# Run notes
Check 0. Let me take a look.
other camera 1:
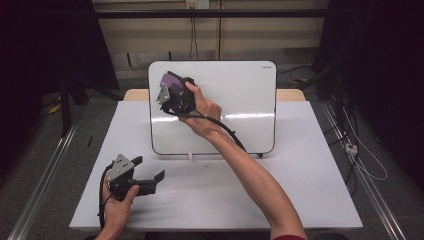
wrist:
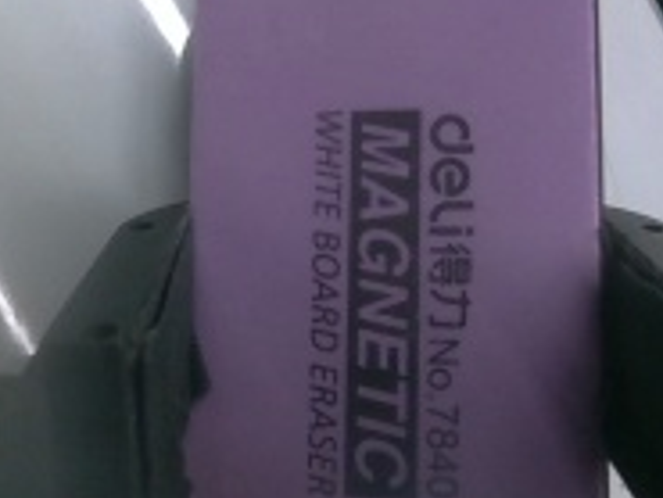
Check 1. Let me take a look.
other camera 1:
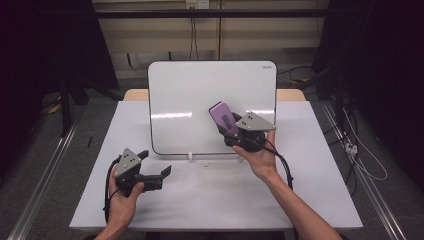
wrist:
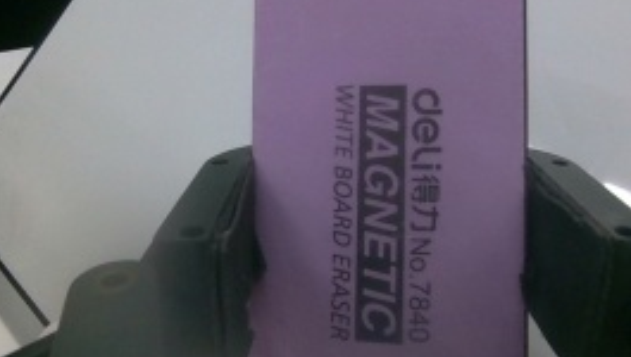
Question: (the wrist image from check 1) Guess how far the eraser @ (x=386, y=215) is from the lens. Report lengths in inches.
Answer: 3.3 inches

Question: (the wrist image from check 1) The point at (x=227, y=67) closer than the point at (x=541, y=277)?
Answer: No

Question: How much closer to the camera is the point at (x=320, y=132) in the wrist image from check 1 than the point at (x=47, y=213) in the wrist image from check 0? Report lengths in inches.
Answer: 1.2 inches

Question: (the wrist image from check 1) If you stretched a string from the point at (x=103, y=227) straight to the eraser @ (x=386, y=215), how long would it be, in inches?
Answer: 6.7 inches

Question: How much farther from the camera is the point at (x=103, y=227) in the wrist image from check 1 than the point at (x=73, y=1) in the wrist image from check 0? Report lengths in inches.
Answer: 4.0 inches

